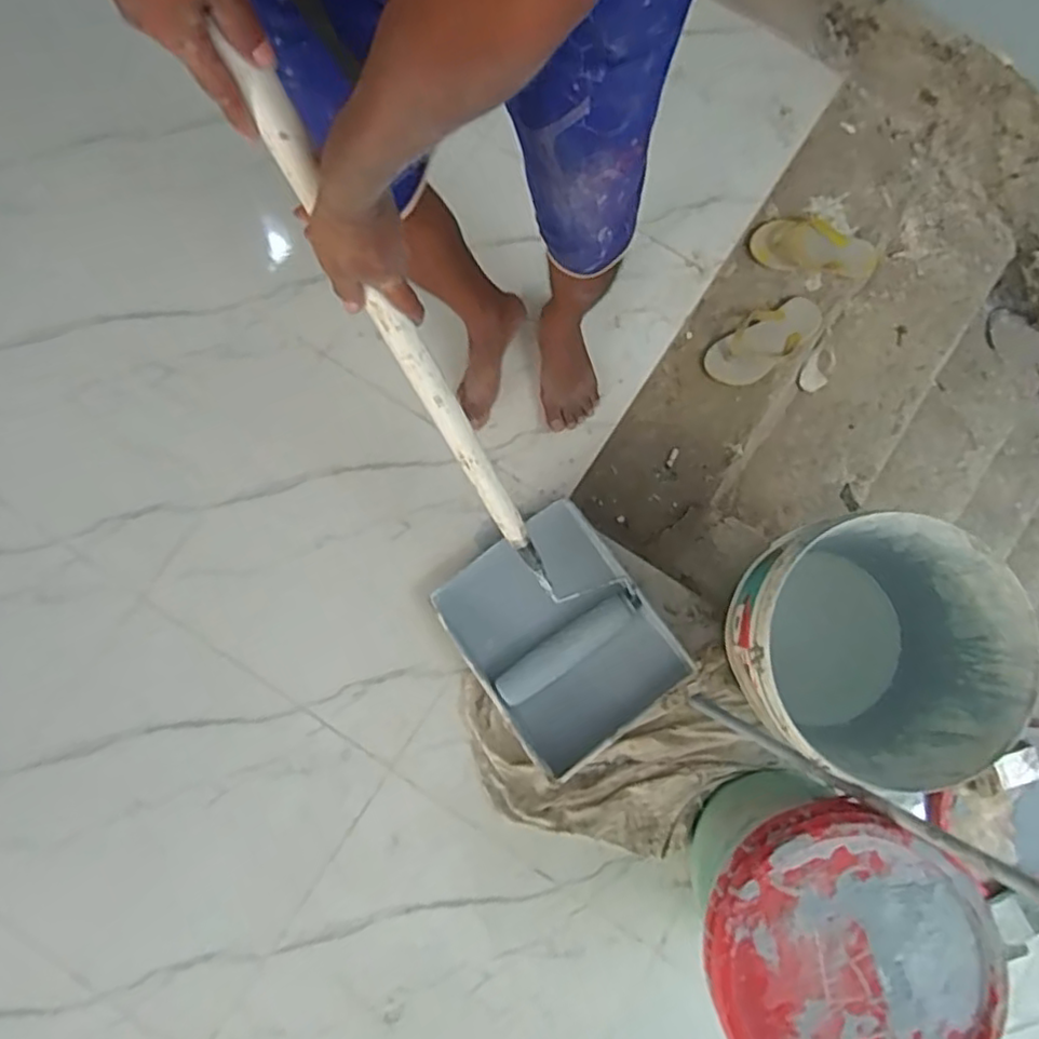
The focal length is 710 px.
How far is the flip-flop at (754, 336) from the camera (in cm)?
127.0
